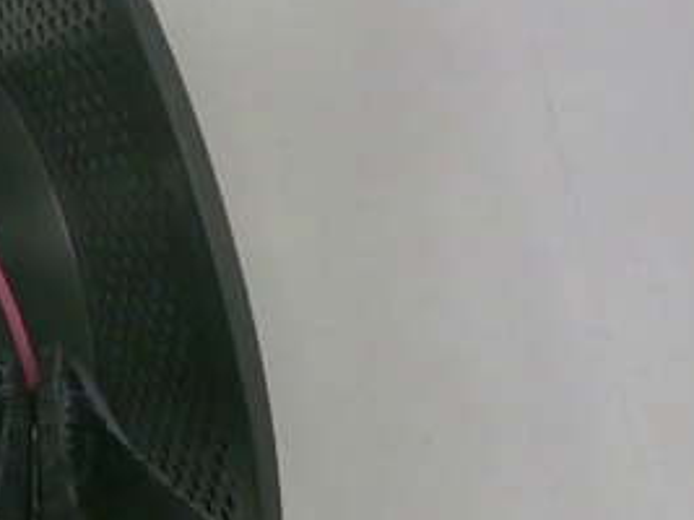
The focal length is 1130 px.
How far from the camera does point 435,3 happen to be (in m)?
0.419

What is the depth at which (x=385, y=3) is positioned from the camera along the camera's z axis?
0.410m

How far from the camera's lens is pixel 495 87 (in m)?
0.419

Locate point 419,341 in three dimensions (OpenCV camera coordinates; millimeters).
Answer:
(21, 26, 377)

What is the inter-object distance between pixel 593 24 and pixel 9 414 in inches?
14.50

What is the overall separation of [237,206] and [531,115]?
0.118m

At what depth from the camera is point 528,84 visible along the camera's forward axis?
425 millimetres

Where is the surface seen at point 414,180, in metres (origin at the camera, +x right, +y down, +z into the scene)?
(0.020, -0.027, 0.393)

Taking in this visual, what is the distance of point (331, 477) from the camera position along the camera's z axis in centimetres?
35.0

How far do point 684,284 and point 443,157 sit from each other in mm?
95

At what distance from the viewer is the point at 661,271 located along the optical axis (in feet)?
1.392

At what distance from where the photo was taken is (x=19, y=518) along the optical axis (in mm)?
91

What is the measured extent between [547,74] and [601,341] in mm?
97

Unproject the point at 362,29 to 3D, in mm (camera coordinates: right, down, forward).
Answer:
(4, -80, 402)

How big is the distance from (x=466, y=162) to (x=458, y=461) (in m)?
0.102

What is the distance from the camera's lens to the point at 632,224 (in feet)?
1.396

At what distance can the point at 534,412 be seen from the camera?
38.7cm
